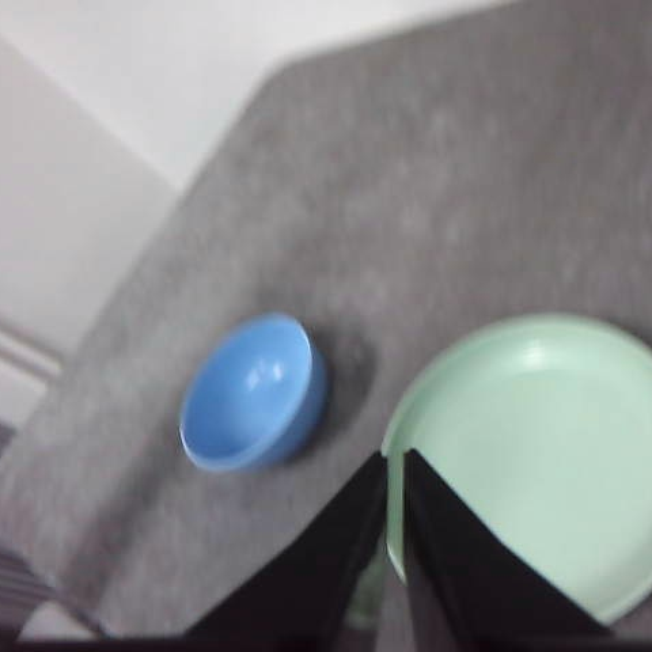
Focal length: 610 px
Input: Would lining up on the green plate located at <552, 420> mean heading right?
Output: yes
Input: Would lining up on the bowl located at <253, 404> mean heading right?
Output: no
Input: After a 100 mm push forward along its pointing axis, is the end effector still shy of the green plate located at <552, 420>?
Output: yes
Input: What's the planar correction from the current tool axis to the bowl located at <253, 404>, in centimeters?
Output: 12.5 left, then 19.4 down
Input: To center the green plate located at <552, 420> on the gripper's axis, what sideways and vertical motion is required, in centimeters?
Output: 10.2 right, then 12.8 down
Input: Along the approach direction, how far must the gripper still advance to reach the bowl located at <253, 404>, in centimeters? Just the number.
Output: 38.3
